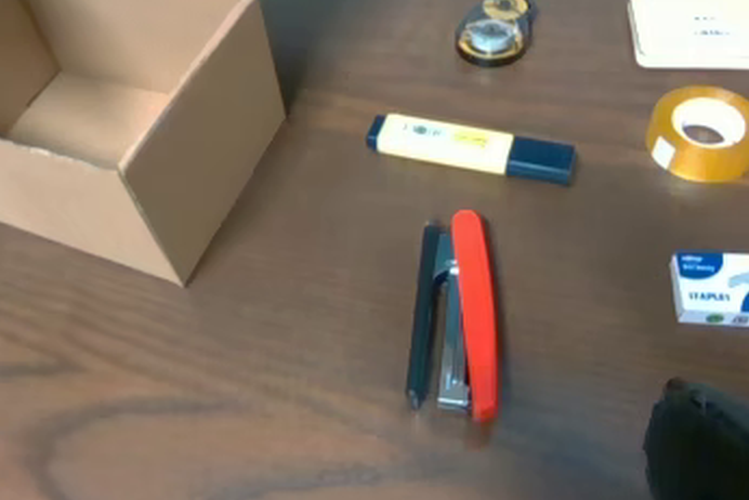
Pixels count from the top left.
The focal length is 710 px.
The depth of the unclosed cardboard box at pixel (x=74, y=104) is 495 millimeters.
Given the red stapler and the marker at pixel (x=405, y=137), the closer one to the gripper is the red stapler.
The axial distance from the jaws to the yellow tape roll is 296 millimeters.
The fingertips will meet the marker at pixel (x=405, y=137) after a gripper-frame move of 59 millimeters right, 76 millimeters down and 311 millimeters forward.
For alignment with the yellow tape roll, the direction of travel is right.
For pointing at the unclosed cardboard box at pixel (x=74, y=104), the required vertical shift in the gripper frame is down.
